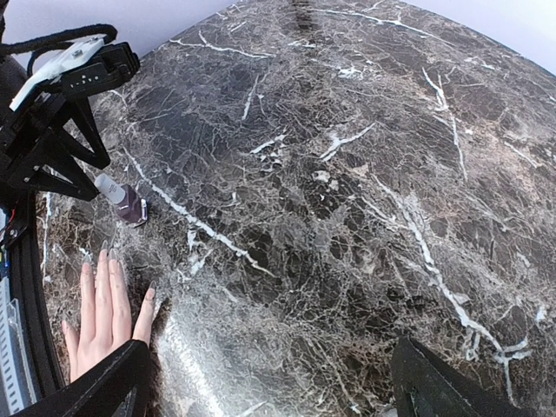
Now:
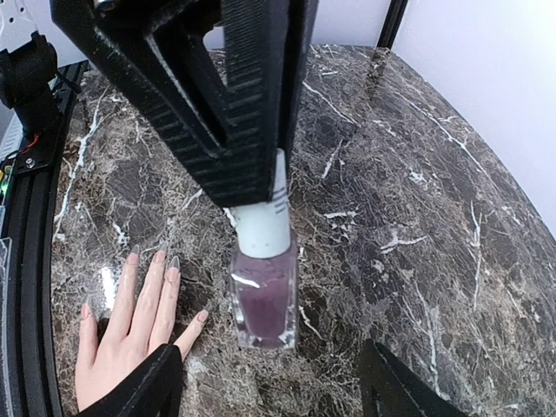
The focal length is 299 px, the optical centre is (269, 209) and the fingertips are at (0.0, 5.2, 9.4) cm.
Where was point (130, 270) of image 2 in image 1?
[85, 277]
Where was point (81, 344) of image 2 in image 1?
[70, 357]
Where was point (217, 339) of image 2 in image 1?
[174, 312]
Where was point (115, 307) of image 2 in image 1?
[82, 313]
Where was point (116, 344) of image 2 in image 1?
[87, 345]
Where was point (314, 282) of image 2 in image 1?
[254, 221]
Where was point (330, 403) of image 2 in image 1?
[305, 347]
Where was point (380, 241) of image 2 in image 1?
[319, 149]
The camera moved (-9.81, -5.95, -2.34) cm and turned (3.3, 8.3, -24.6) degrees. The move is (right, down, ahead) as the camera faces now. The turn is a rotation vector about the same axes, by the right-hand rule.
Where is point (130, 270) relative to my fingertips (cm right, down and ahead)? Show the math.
In image 1: (85, 277)
Lens distortion: too large to triangulate
Depth by eye: about 22.9 cm
Right of the camera: about -11.7 cm
Down from the camera: about 5.1 cm
Offset = (right, down, depth) - fingertips = (-11.7, 5.1, 22.9) - (0.0, 5.2, 9.4) = (-11.7, -0.1, 13.5) cm
Would closing now pinch that exact spot? no
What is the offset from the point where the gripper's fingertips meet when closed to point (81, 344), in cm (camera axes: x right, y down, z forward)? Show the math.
In image 1: (70, 357)
Lens distortion: too large to triangulate
Depth by eye: about 19.5 cm
Right of the camera: about -15.6 cm
Down from the camera: about 11.1 cm
Offset = (right, down, depth) - fingertips = (-15.6, 11.1, 19.5) - (0.0, 5.2, 9.4) = (-15.6, 5.9, 10.1) cm
Would closing now pinch that exact spot? no
